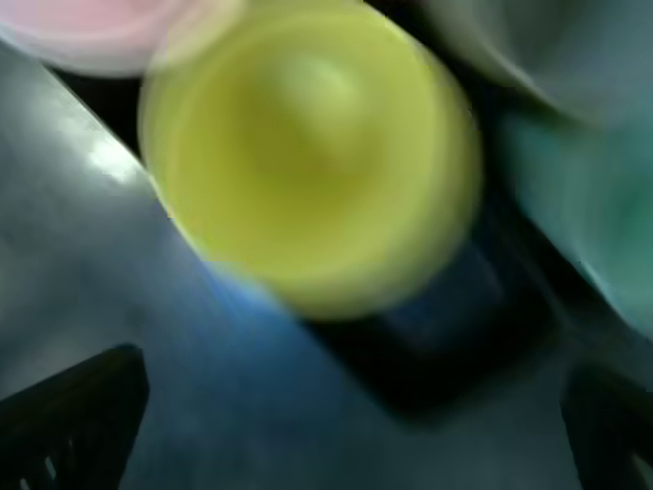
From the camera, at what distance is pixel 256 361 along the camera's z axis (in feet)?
0.78

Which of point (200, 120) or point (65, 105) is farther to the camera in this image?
point (65, 105)

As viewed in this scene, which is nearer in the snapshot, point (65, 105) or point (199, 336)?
point (65, 105)

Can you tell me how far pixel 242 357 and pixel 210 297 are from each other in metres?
0.04

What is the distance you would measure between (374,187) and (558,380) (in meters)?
0.21

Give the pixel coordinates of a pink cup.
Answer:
(97, 27)

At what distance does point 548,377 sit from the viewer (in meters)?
0.26

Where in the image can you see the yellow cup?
[312,150]

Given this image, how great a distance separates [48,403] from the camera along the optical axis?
8.0 centimetres

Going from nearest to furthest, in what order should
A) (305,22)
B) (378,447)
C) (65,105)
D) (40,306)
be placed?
(305,22), (65,105), (40,306), (378,447)

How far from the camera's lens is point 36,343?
0.720 ft

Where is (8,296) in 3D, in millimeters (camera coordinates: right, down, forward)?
(-151, 24, 210)

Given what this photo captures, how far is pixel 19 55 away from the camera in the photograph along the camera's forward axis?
180 mm

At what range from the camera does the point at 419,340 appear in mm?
242

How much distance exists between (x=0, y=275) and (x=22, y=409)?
0.16m

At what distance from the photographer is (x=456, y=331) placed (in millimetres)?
242

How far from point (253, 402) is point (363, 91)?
18.5 cm

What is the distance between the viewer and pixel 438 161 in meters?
0.12

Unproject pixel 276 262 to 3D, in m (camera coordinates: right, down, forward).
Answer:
(-0.014, 0.005, 0.124)
